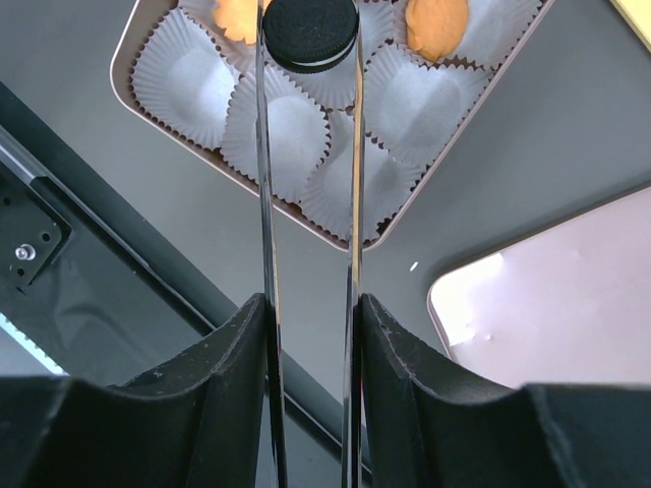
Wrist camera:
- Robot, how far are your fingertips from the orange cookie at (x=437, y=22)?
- 17.9cm
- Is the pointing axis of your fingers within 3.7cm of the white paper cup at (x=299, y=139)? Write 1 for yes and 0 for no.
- 1
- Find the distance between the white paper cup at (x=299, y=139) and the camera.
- 25.1cm
